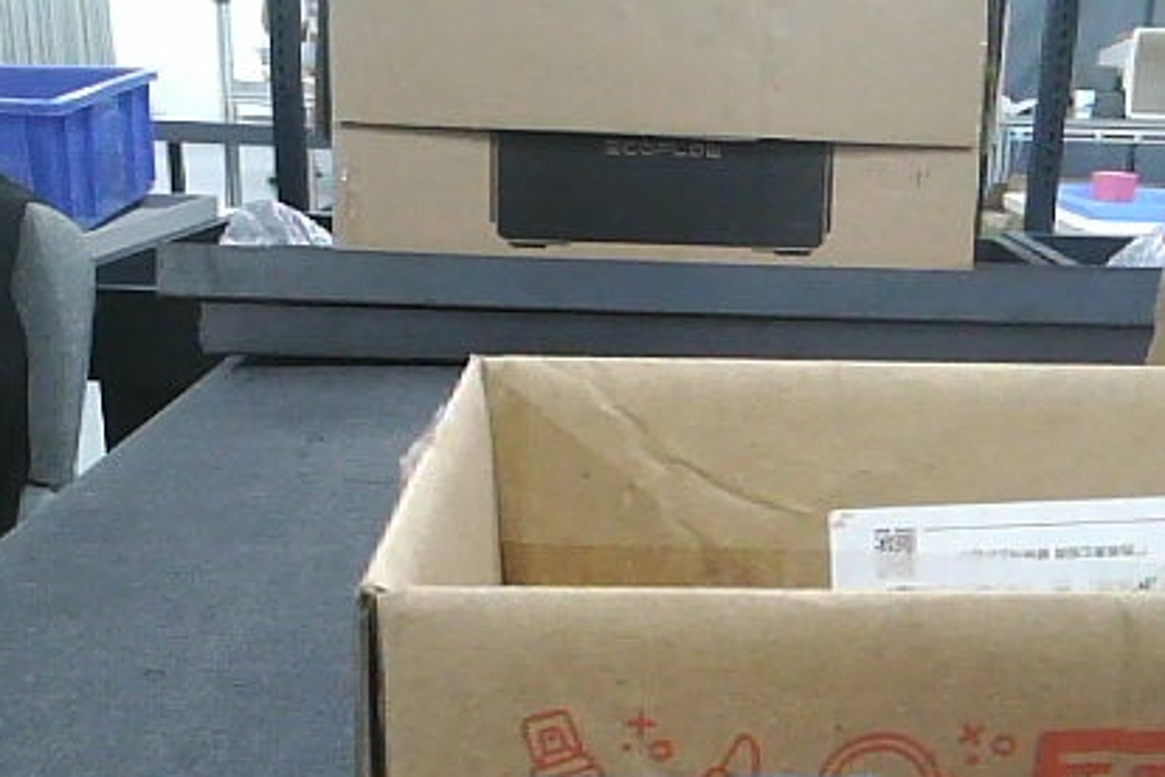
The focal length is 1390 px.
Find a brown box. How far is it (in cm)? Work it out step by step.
Position in the image: (679, 71)
Edge pixels: (334, 89), (978, 111)
Size in pixels = √((978 − 334)² + (111 − 89)²) = 644 px
Actual size ≈ 47.5 cm
Distance from the camera = focal length × actual size ÷ size in pixels = 1390 × 47.5 ÷ 644 = 102.5 cm
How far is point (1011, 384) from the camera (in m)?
0.364
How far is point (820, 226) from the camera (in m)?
1.063
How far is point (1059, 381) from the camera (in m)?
0.365
